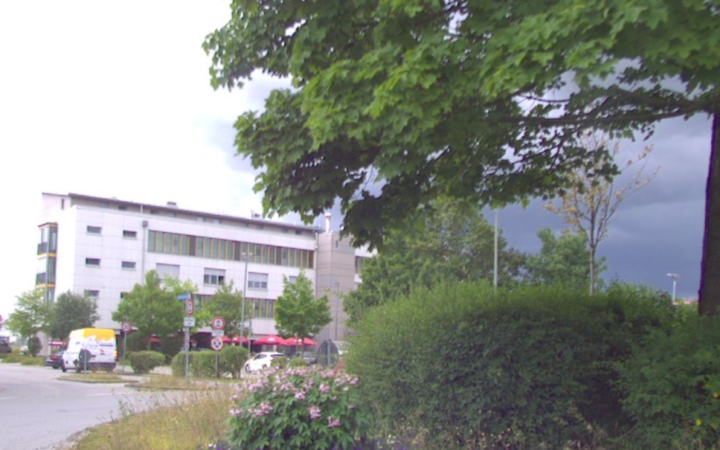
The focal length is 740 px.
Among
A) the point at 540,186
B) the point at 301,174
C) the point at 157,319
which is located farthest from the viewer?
the point at 157,319

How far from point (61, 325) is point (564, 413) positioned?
178ft

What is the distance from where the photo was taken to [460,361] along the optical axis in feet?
20.3

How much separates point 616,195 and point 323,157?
27.8ft

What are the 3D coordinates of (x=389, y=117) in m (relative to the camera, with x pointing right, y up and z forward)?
(0.16, 0.59, 4.29)

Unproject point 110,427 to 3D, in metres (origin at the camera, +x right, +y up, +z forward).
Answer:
(-3.99, -3.13, 11.34)

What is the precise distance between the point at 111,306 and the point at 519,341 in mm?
64543

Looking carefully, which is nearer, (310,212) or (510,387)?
(510,387)

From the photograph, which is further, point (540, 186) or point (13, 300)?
point (13, 300)

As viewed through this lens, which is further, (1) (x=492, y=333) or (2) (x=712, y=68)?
(1) (x=492, y=333)

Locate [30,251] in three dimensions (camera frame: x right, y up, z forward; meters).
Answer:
(-33.61, -2.52, 73.20)

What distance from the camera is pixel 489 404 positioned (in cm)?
597

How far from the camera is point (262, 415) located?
383 inches

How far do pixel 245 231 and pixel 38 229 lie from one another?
817 inches

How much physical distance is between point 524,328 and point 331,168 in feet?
7.69

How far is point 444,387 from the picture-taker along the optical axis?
6.24 meters

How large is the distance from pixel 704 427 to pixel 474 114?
2727mm

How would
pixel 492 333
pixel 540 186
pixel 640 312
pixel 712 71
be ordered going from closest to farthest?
pixel 712 71
pixel 492 333
pixel 640 312
pixel 540 186

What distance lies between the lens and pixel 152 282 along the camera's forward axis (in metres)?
59.0

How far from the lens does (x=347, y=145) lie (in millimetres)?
5652

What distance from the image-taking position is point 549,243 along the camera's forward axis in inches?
1353

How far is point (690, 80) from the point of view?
4.08m

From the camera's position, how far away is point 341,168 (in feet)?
18.3
